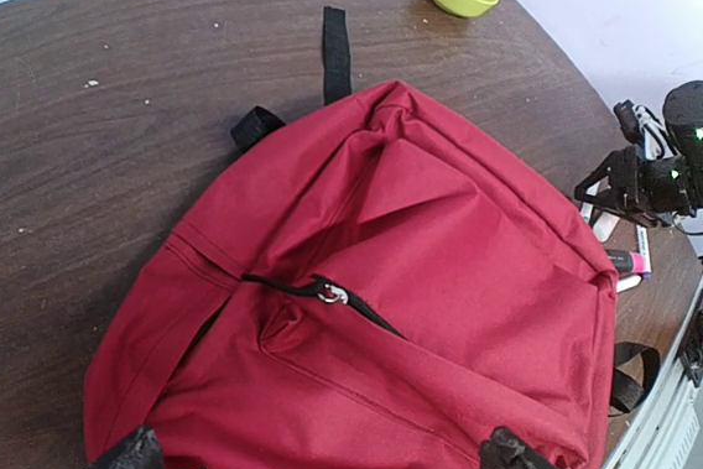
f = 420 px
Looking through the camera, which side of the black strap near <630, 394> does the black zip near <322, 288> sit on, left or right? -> left
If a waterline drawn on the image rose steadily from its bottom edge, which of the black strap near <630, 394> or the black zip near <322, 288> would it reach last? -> the black zip
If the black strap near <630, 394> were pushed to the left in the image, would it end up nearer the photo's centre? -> yes
